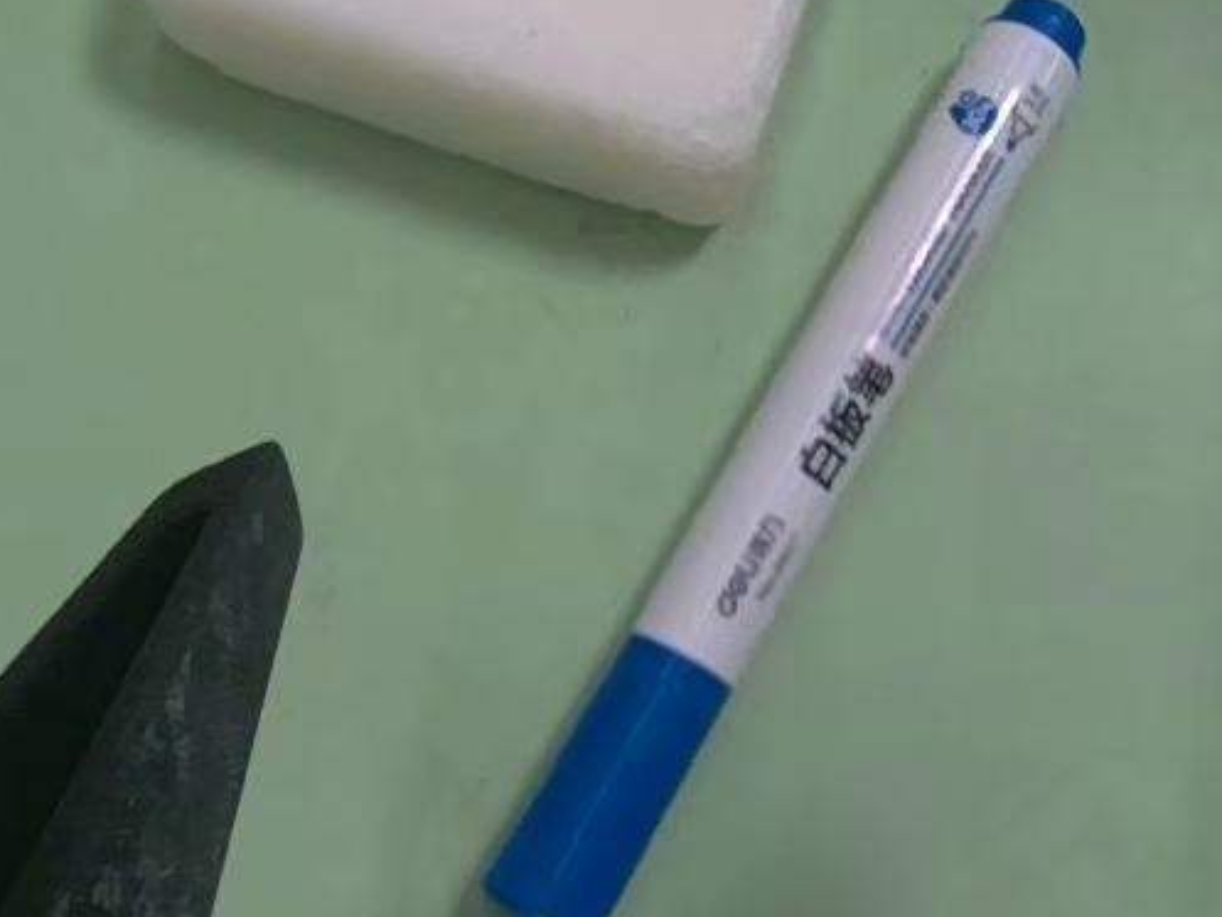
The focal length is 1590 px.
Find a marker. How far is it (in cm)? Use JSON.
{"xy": [824, 414], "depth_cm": 20.6}
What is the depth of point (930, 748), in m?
0.22
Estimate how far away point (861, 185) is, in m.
0.23
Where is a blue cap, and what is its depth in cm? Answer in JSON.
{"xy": [615, 775], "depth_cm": 19.7}
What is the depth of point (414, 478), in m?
0.21
